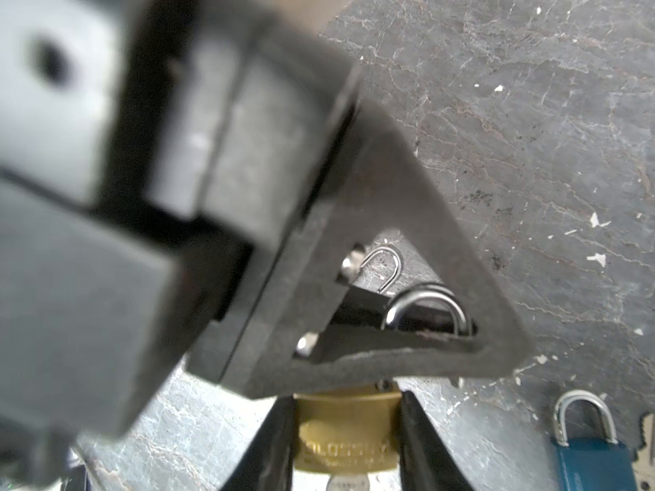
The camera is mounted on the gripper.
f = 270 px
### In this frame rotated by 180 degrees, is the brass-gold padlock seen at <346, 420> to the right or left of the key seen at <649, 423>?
Right.

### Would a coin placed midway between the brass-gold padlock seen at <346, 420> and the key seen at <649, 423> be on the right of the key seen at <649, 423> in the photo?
No.

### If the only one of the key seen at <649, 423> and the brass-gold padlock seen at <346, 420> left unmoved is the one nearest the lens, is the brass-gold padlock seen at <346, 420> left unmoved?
Yes.

